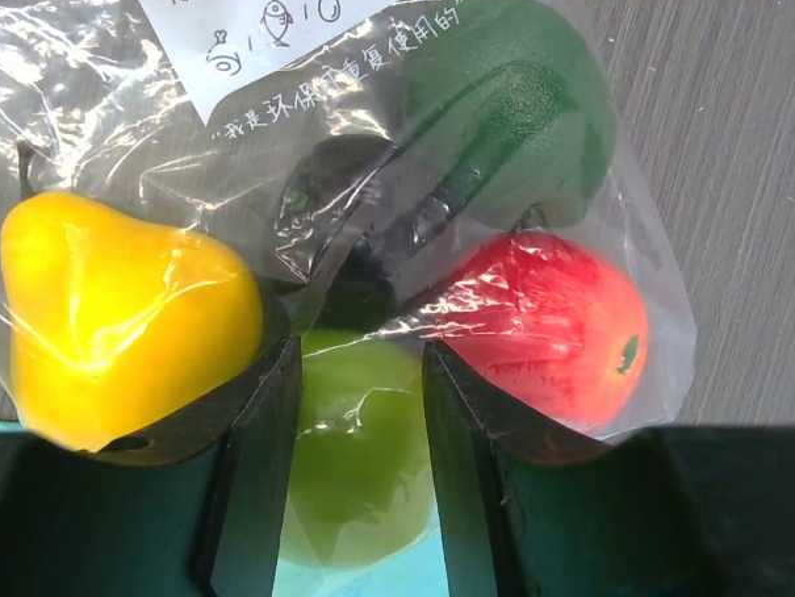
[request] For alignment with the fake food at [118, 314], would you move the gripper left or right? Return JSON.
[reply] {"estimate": "left"}
